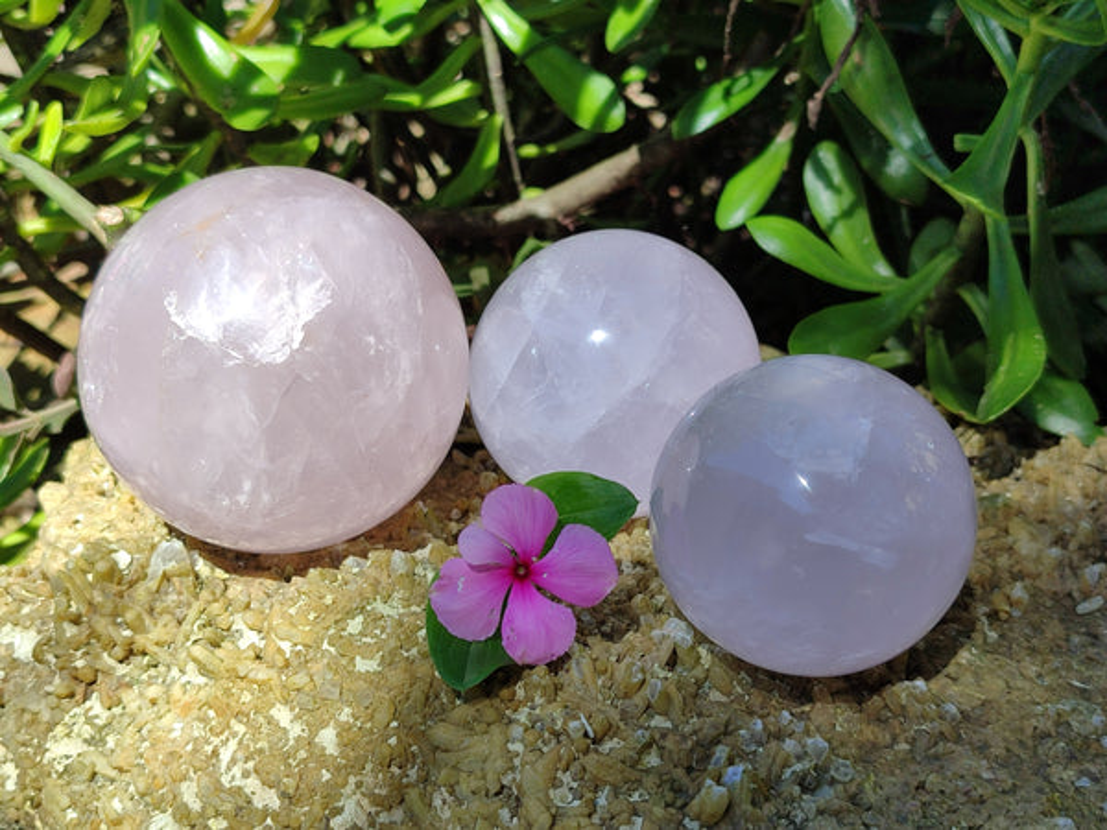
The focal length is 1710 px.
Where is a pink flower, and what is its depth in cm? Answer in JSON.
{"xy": [523, 576], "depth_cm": 36.6}
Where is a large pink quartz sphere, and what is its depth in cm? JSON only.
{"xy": [273, 360], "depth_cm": 36.4}
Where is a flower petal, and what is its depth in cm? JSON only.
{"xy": [535, 626], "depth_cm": 36.2}
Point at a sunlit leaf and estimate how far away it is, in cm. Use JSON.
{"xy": [1008, 329], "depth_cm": 41.8}
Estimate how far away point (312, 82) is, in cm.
42.3
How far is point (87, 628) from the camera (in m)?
0.396
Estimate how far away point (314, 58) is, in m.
0.423
